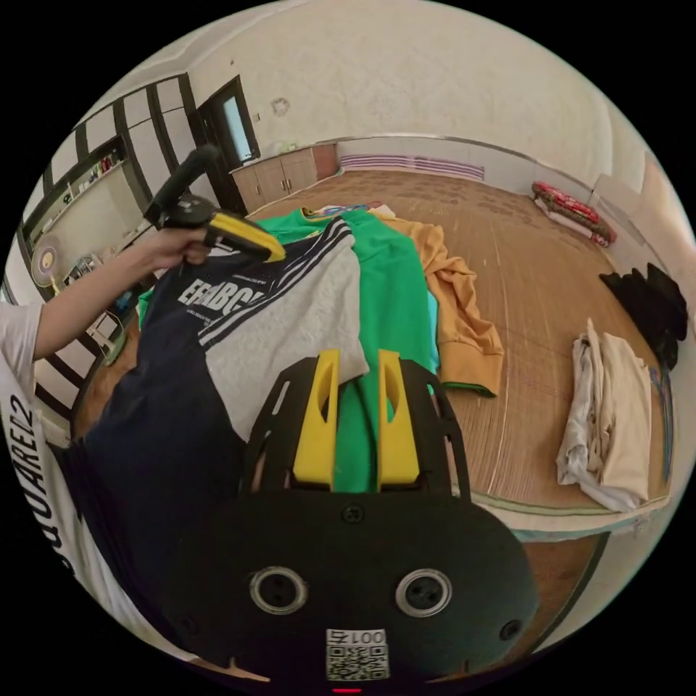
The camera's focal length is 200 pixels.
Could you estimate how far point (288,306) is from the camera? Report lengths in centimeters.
Roughly 25.9 centimeters.
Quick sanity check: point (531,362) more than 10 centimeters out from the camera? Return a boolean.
true
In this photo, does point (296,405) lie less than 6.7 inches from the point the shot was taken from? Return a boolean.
true
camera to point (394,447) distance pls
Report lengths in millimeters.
It's roughly 66 millimeters from the lens.
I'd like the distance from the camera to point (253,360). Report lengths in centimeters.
About 21.6 centimeters from the camera.
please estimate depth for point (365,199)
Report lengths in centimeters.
Estimated at 77.0 centimeters.
